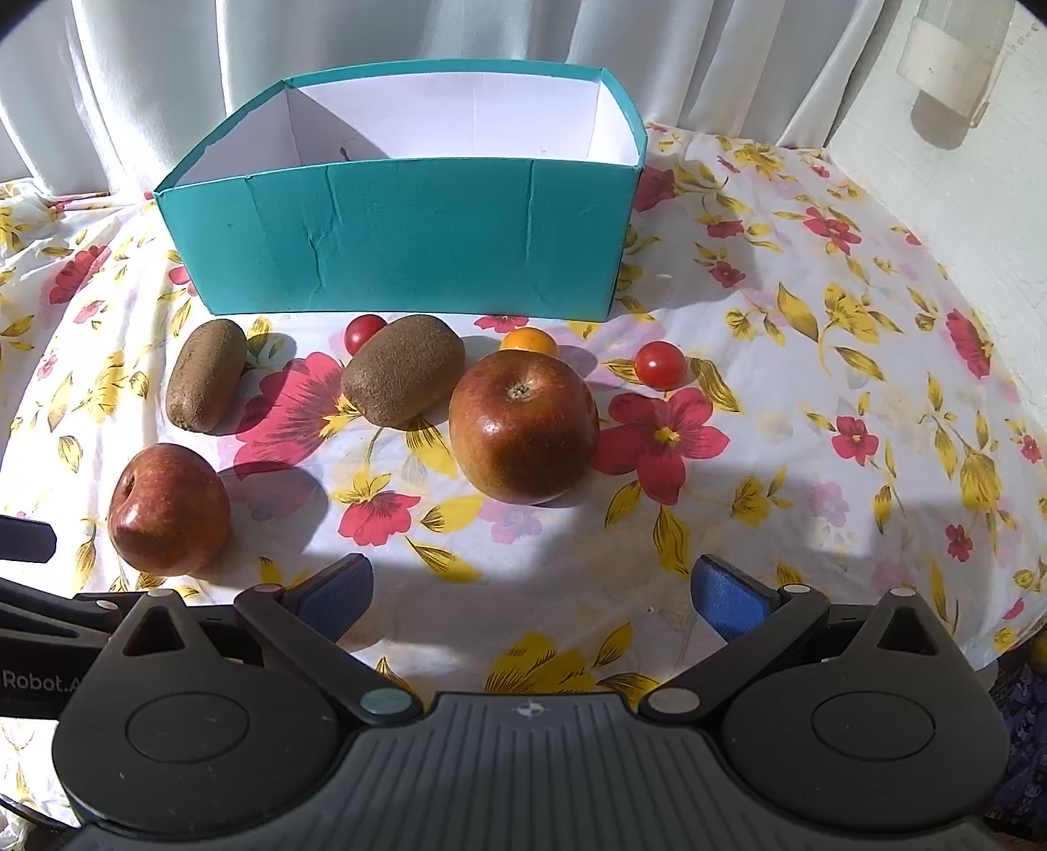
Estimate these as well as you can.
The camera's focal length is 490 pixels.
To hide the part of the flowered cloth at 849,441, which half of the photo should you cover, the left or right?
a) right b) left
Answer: a
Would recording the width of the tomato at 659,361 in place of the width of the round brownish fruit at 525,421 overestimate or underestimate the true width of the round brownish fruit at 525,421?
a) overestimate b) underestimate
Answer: b
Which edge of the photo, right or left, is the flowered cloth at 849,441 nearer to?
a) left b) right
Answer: b
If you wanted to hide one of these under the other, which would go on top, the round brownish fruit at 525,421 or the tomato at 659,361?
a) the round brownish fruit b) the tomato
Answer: a
